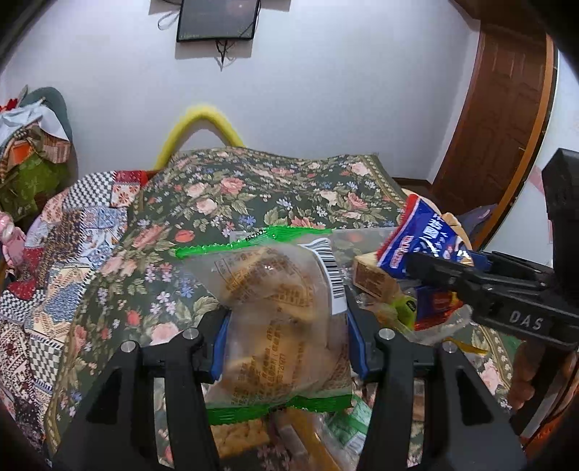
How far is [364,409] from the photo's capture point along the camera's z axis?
0.144m

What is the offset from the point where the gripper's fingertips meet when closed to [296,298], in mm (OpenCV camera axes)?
(3, -7, -38)

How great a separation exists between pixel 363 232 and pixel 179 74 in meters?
1.220

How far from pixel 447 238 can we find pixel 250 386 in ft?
0.550

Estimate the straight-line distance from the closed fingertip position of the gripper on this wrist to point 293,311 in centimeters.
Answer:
3.9

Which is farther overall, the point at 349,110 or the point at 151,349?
the point at 349,110

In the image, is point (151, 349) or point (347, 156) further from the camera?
point (347, 156)

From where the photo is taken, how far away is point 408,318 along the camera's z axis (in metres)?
0.210

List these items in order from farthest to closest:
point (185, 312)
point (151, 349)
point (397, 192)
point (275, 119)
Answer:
point (275, 119) → point (397, 192) → point (185, 312) → point (151, 349)

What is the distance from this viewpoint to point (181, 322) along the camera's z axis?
213mm

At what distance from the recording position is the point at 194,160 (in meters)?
0.481

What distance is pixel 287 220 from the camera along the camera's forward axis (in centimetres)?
34.2

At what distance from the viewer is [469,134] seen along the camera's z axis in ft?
4.455

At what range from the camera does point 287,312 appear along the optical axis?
92 millimetres

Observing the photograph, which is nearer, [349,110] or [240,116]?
[240,116]

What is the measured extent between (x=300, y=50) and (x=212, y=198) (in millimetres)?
1150

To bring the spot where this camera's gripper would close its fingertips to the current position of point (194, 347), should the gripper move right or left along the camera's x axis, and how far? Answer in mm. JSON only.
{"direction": "left", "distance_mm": 34}

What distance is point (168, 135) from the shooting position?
1.050 metres

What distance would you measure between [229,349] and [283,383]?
2.8cm

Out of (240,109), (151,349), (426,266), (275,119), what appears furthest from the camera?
(275,119)

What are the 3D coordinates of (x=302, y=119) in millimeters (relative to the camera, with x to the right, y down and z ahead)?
(77, -716, 1255)

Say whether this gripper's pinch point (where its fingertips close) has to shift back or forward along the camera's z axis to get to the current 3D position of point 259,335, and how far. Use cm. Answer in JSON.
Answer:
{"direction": "back", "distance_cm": 4.1}

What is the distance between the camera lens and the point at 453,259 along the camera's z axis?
136mm

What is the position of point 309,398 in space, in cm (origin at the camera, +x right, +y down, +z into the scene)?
(0.9, 8.0, 8.7)

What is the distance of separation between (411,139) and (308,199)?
172.4 centimetres

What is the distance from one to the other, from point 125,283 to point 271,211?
0.240m

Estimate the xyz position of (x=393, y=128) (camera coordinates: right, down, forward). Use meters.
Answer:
(0.810, -0.825, 1.472)
